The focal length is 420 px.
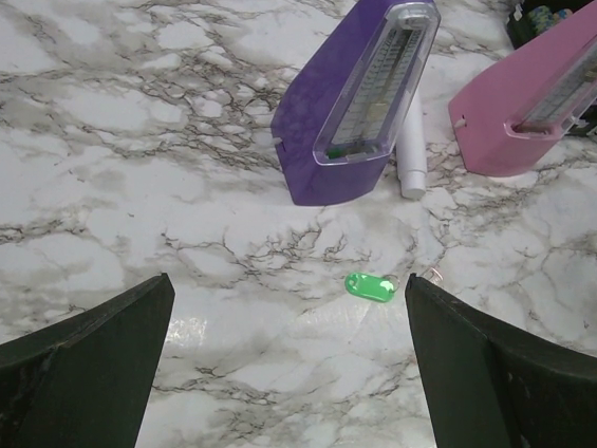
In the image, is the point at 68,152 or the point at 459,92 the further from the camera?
the point at 459,92

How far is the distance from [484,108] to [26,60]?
477 millimetres

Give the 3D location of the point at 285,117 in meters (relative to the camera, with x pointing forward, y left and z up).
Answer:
(0.407, 0.012, 0.103)

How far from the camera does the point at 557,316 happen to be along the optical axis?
441mm

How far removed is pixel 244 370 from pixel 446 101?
40.6 centimetres

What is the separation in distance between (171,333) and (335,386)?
5.77 inches

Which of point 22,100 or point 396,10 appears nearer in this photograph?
point 396,10

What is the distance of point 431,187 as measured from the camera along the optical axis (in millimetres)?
466

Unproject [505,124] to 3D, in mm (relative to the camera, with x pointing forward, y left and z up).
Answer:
(439, -222, 107)

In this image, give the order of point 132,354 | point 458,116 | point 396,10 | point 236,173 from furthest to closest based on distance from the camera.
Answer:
point 458,116 > point 236,173 > point 396,10 > point 132,354

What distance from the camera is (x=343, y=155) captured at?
37.1cm

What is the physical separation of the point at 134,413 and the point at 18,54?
0.423 m

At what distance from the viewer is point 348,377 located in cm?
36.0

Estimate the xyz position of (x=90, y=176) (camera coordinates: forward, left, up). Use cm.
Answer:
(37.4, 18.7, 4.2)

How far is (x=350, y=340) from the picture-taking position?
37.4cm

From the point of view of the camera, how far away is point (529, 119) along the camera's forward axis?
1.416 feet

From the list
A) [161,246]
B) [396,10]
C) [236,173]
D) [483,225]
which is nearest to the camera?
[396,10]

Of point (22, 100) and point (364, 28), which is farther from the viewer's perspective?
point (22, 100)

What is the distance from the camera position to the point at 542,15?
0.579 m

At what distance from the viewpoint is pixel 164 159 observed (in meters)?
0.399

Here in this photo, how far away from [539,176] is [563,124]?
91mm

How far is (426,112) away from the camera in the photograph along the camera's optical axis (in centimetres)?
51.0

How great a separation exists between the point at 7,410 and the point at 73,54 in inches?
17.34
